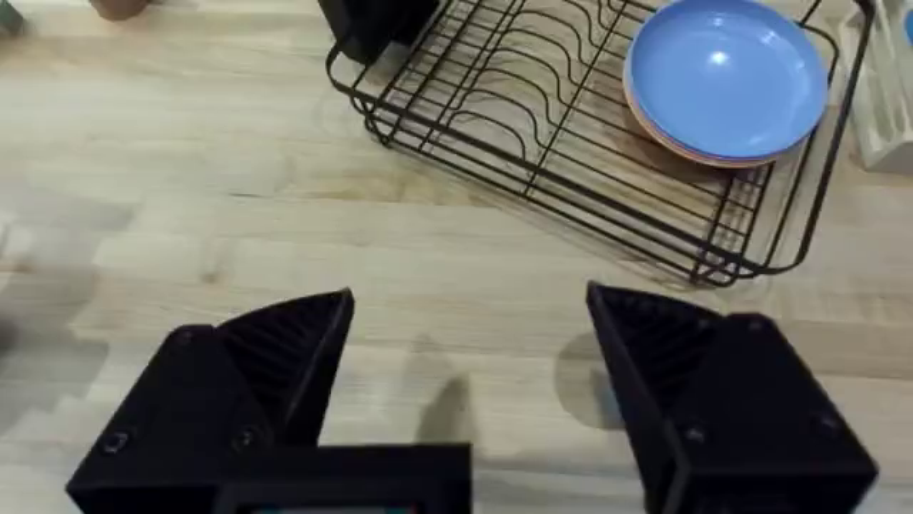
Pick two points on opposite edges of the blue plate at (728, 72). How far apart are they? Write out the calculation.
True size: about 18.2 cm
Opposite edges: (624, 84), (828, 84)
Apparent size = 828 - 624 = 204 px
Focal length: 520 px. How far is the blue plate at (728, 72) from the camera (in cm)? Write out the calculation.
Depth = focal length * true size / apparent size = 520 * 18.2 / 204 = 46.4 cm
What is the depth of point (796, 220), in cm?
47.7
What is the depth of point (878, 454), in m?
0.40
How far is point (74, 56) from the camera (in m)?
0.57
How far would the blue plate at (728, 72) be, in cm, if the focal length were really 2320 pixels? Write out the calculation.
Depth = focal length * true size / apparent size = 2320 * 18.2 / 204 = 207.0 cm
